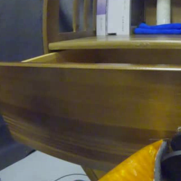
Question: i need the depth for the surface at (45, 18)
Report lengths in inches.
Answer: Depth: 12.7 in.

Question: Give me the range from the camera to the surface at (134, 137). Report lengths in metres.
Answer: Looks like 0.158 m.

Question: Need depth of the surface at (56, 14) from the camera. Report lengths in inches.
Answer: Maybe 13.5 in.

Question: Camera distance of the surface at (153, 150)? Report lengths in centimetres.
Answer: Approximately 12.9 cm.

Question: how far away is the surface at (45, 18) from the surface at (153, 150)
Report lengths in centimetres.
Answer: Approximately 31.7 cm.

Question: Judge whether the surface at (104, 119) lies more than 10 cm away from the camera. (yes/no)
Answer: yes

